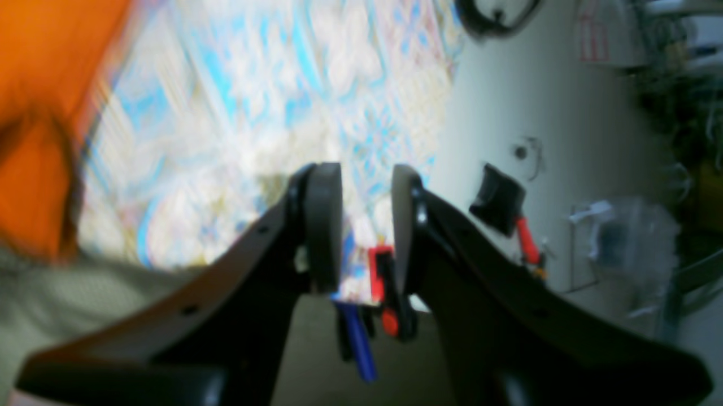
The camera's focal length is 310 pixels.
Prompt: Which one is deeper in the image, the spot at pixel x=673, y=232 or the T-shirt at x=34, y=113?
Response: The spot at pixel x=673, y=232

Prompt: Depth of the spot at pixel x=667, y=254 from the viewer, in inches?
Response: About 27.7in

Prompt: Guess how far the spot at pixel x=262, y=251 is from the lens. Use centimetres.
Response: About 7.4cm

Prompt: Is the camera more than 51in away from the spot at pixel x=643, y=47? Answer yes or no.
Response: No

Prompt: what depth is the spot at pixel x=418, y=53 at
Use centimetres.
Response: About 32.5cm

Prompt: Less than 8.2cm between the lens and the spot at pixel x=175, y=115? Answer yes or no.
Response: No

